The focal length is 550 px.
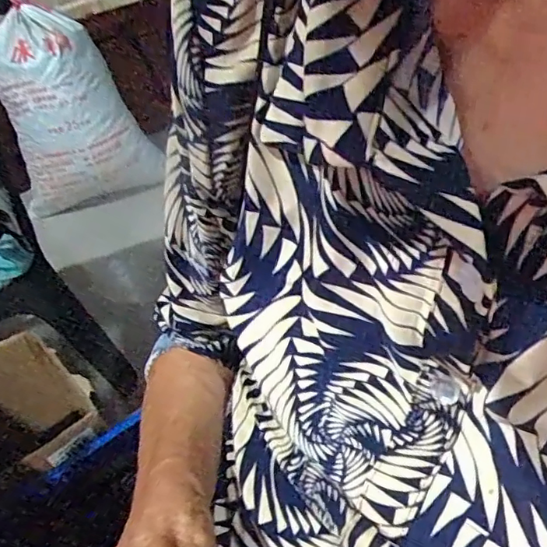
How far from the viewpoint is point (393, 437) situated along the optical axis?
0.218 metres

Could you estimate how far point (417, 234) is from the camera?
18.3cm

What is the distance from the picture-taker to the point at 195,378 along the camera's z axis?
33.3 cm

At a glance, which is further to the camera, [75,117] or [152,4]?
[152,4]

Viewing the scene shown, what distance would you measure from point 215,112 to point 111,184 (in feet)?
4.586

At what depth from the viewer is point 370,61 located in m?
0.158

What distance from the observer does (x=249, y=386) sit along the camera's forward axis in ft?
1.015

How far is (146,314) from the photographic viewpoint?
1.668 m

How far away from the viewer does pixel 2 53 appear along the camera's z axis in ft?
4.344

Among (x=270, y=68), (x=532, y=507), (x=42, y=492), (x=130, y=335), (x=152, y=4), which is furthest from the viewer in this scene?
(x=152, y=4)

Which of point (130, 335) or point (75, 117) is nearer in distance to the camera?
point (75, 117)

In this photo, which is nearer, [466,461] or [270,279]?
[466,461]

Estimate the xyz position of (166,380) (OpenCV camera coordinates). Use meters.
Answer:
(-0.066, 0.068, 0.349)

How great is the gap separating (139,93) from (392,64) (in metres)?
1.687

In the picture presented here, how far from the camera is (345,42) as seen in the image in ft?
0.524

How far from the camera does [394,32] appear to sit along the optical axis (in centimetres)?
15.4

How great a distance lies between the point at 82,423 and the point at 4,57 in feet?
3.264

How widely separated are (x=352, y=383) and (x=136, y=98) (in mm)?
1646

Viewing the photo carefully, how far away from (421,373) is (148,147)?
155.7 centimetres

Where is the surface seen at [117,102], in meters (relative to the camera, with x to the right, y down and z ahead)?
(-0.417, -0.459, 1.563)

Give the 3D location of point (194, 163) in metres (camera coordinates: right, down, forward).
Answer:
(-0.036, -0.051, 0.262)

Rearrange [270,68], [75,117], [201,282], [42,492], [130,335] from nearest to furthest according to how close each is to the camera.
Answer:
[270,68], [201,282], [42,492], [75,117], [130,335]

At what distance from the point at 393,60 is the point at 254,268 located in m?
0.123
